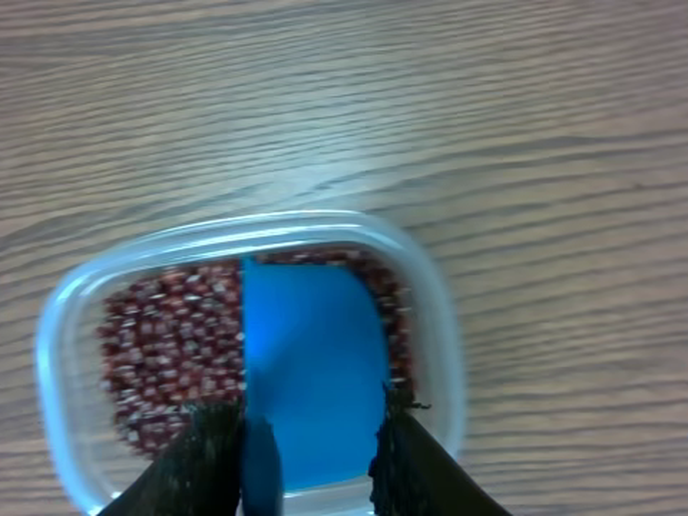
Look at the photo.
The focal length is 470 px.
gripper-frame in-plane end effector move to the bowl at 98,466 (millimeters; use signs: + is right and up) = [-89, -85]
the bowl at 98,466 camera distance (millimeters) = 188
